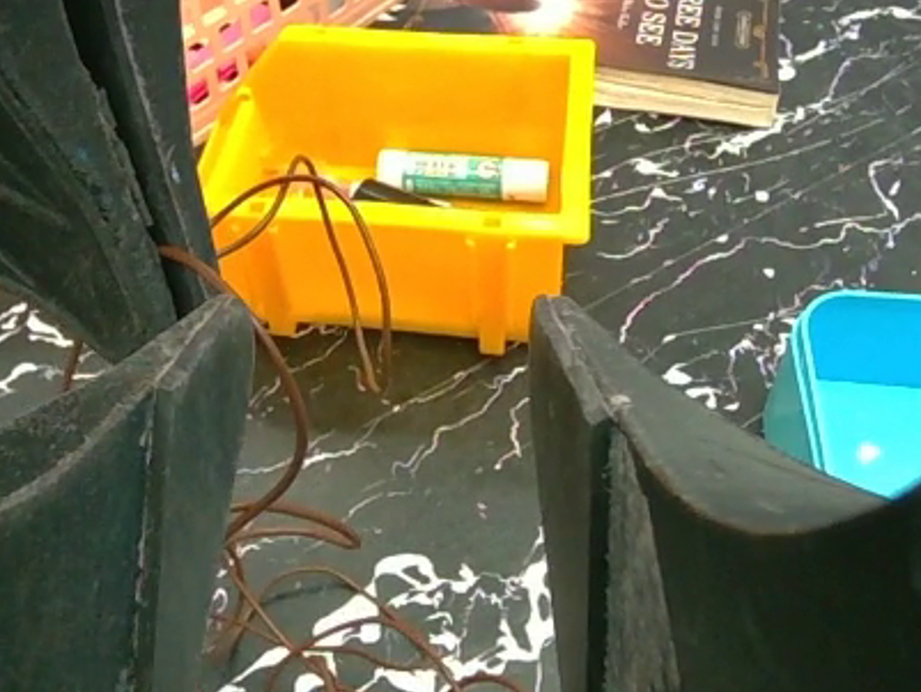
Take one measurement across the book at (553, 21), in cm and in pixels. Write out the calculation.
True size ≈ 21.1 cm
Endpoints: (404, 2), (778, 50)
Apparent size = √((778 - 404)² + (50 - 2)²) = 377 px
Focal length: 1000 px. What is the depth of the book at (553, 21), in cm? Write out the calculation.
Depth = focal length × true size / apparent size = 1000 × 21.1 / 377 = 56.0 cm
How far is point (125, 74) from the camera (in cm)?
14.8
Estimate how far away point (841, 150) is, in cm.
49.7
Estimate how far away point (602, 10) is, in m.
0.572
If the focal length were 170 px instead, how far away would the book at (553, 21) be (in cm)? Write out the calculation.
Depth = focal length × true size / apparent size = 170 × 21.1 / 377 = 9.5 cm
